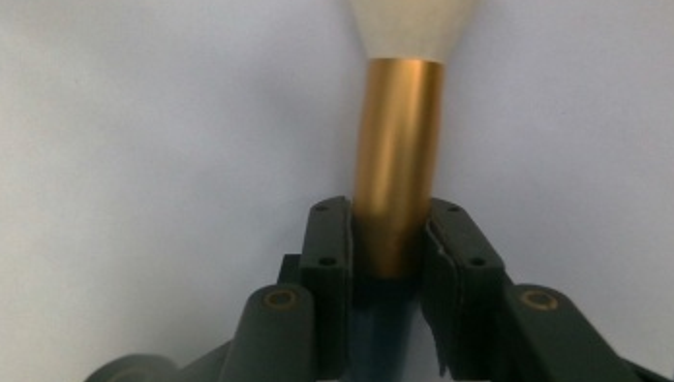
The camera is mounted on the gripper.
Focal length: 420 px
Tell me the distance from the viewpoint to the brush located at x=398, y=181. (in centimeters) About 7.7 centimeters.
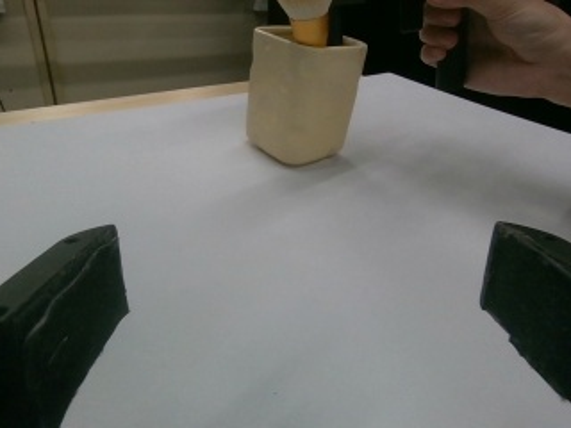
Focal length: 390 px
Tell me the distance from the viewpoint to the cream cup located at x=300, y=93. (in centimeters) About 32.0 centimeters.
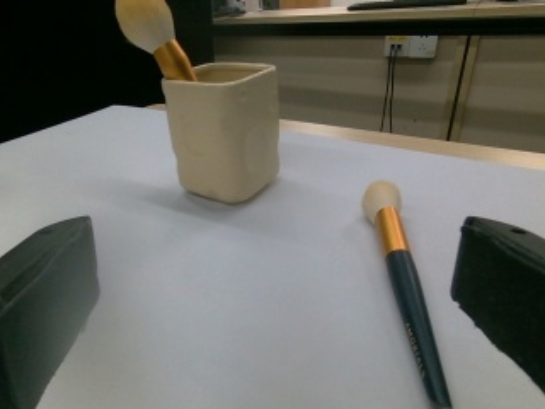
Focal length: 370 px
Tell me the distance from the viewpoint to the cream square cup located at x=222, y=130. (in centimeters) About 29.1 centimeters.
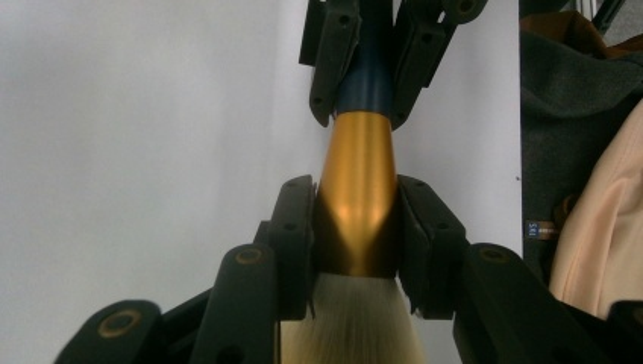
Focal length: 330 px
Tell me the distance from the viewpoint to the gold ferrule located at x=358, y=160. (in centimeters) About 7.8 centimeters.
